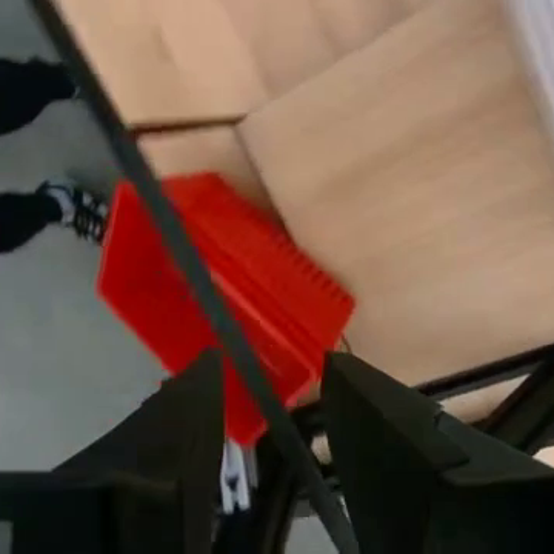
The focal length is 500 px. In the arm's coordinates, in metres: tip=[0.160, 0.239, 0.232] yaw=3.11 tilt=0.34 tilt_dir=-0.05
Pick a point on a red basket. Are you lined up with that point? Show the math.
Red basket: pixel (266, 296)
Going straight down, the gripper lands at: (368, 197)
Offset right in the image ≈ -0.041 m
Offset up in the image ≈ -0.042 m
Image right, in the arm's axes = (cos(yaw), sin(yaw)) = (cos(3.11), sin(3.11)) = (-1.000, 0.032)
Image up, in the arm's axes = (-sin(yaw), cos(yaw)) = (-0.032, -1.000)
Move = offset right * image right + offset up * image up = -0.041 * (-1.000, 0.032) + (-0.042) * (-0.032, -1.000) = (0.042, 0.041) m
Target = tip + move = (0.160, 0.239) + (0.042, 0.041) = (0.202, 0.280) m
Distance to move = sqrt(0.042^2 + 0.041^2) = 0.059 m
Lined up (within 0.02 m)? 0.059 >= 0.02, so no
